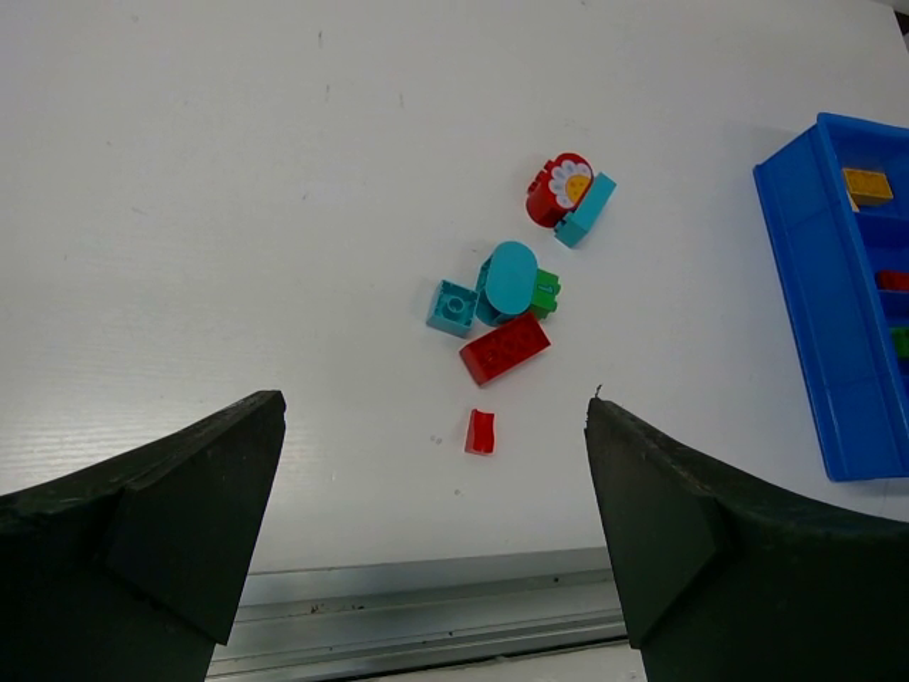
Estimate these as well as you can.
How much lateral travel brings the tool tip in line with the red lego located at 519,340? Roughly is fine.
5 centimetres to the right.
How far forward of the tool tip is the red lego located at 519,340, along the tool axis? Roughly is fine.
19 centimetres.
